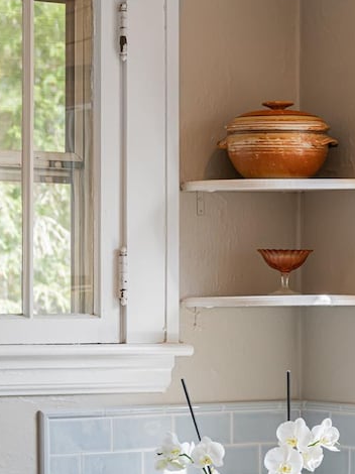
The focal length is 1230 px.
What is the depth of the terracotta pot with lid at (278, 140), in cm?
295.9
